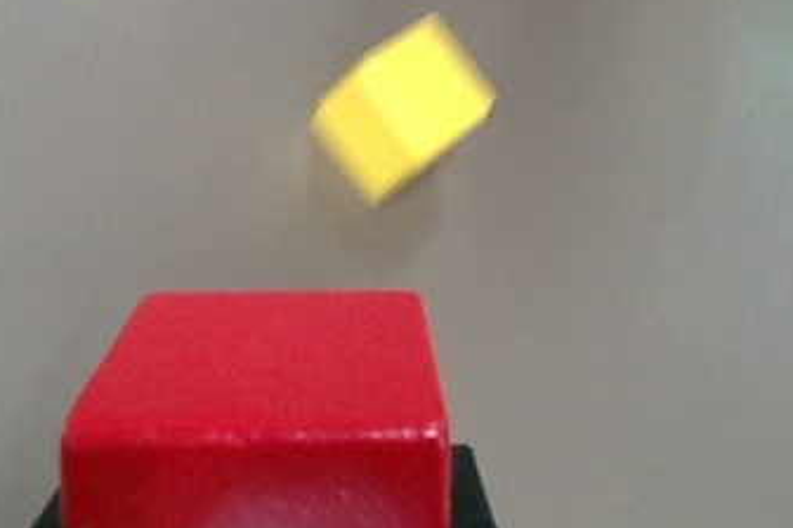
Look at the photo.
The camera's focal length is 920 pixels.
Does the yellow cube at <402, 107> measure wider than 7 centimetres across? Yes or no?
No.
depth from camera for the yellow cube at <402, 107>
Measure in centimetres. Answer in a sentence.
The yellow cube at <402, 107> lies at roughly 40.2 centimetres from the camera.
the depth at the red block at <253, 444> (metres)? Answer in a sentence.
The red block at <253, 444> appears at a camera distance of 0.106 metres.
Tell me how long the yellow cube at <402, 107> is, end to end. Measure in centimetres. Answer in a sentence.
The length of the yellow cube at <402, 107> is about 7.9 centimetres.
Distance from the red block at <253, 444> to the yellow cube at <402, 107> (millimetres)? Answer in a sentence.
A string stretched from the yellow cube at <402, 107> to the red block at <253, 444> would measure 303 millimetres.
